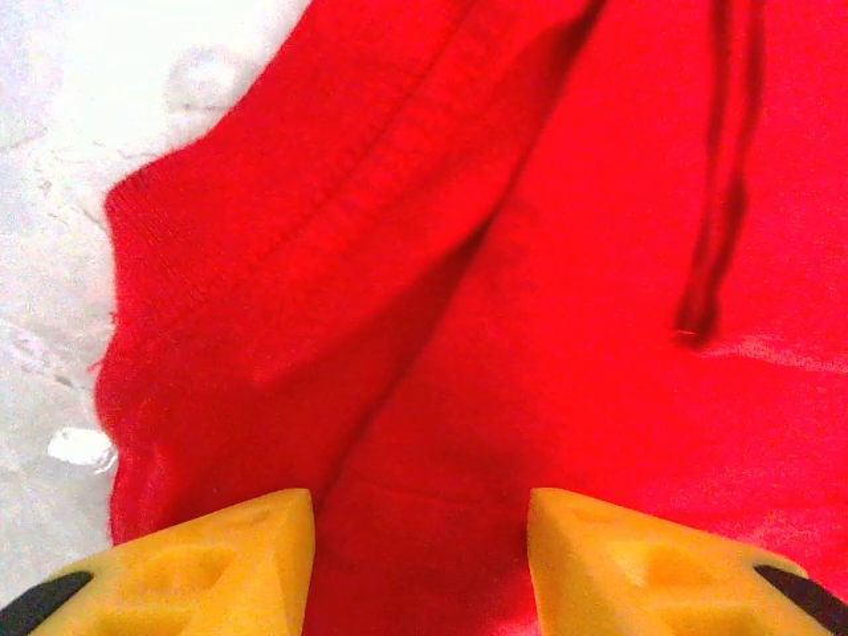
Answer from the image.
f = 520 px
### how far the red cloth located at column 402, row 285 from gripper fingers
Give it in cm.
4.2cm.

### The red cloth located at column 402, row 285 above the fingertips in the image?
Yes.

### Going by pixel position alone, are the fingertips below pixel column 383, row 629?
No.

